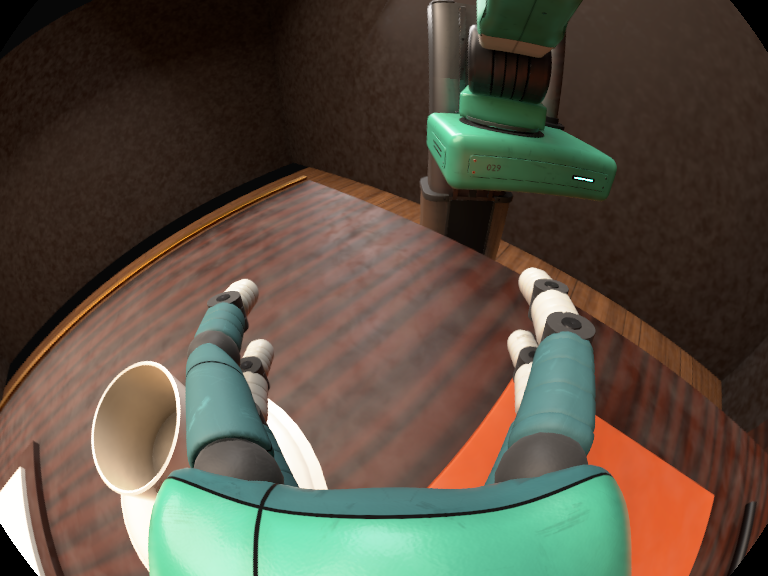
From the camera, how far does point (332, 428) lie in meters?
0.219

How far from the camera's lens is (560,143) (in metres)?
0.294

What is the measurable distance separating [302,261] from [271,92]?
10.695 feet

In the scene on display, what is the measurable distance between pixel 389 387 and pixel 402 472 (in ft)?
0.272

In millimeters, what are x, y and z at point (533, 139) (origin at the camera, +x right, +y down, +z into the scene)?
(203, -201, 291)

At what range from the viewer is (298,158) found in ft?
9.920

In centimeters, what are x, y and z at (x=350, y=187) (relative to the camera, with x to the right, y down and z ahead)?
(-31.2, -93.7, 240.0)

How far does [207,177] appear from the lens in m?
2.442

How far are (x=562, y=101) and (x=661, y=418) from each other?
1433mm

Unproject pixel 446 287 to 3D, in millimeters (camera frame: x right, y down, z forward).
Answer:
(79, -1, 338)

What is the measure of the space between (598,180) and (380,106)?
6.356 ft

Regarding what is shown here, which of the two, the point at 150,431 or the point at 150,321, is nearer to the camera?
the point at 150,431

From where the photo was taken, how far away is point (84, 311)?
0.315m

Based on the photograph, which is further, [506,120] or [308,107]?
[308,107]

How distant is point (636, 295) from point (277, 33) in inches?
156.48

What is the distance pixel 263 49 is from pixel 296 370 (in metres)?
3.515

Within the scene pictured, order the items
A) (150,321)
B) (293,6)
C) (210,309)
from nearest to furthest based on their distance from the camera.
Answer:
(210,309) < (150,321) < (293,6)

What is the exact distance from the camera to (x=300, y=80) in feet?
7.042

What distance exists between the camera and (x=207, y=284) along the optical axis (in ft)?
1.206

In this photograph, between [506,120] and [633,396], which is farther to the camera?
[506,120]

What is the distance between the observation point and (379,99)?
171.9 centimetres

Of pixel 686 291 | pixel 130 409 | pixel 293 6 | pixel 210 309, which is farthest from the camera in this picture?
pixel 293 6

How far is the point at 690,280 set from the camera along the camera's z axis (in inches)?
30.69
